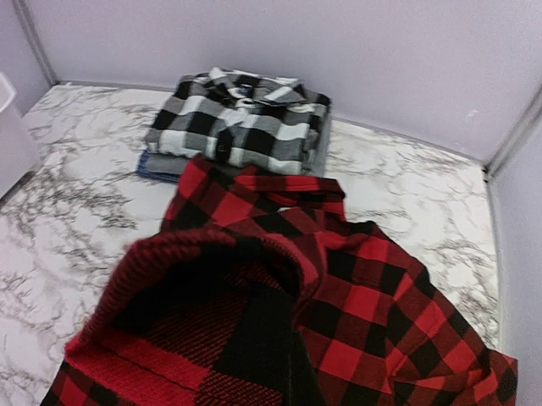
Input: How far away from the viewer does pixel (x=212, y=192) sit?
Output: 14.2 in
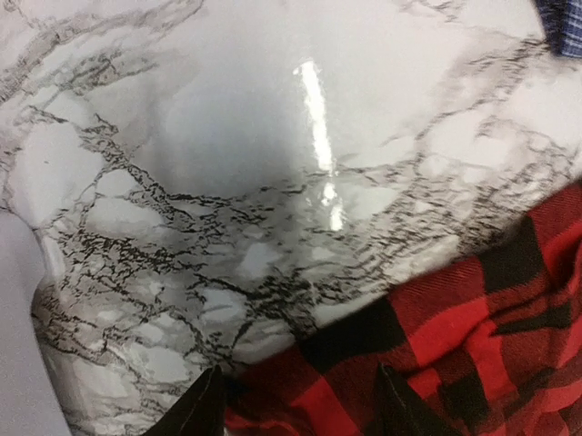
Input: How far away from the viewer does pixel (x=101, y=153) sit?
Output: 3.8 in
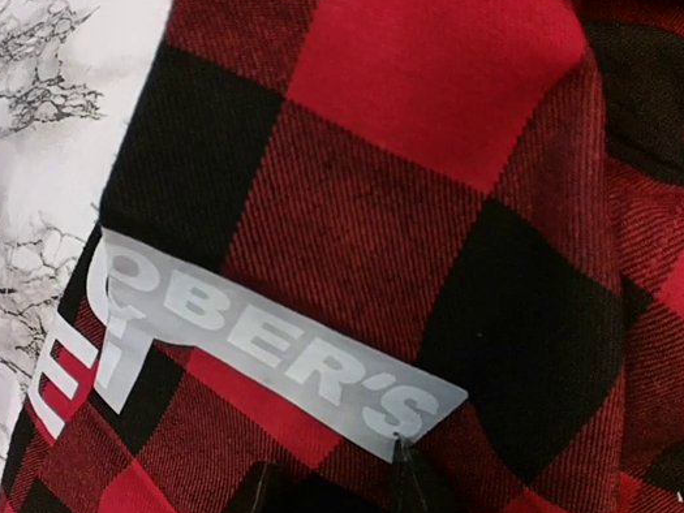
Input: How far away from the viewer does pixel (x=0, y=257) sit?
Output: 5.6 in
